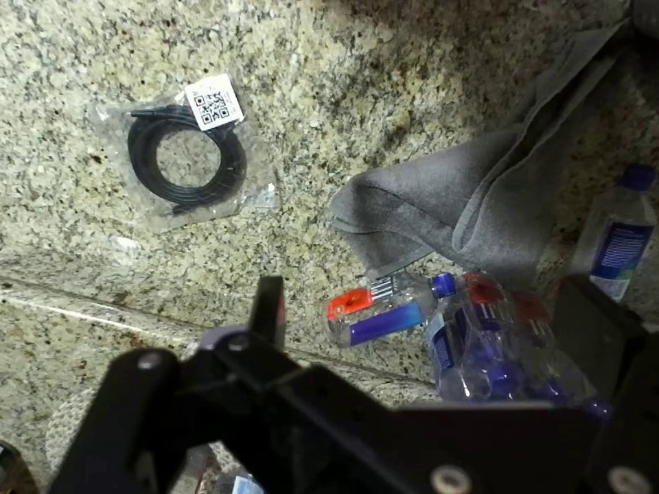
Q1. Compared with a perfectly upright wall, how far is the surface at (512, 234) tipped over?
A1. roughly 45°

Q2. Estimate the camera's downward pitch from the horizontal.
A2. roughly 59°

